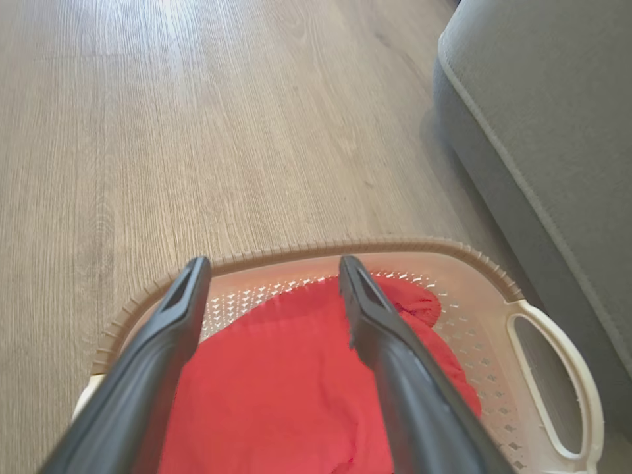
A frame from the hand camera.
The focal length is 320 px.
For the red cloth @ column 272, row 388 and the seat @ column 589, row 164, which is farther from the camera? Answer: The seat.
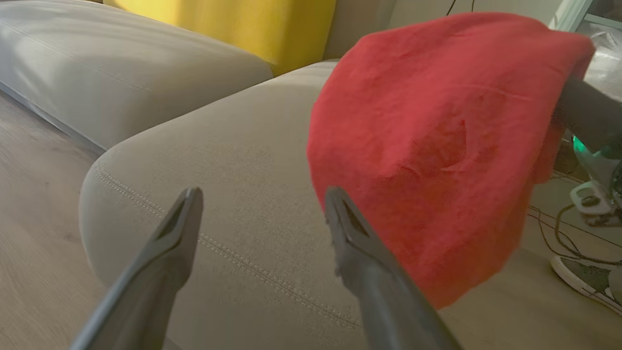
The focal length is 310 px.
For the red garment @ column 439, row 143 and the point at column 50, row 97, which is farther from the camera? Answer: The point at column 50, row 97.
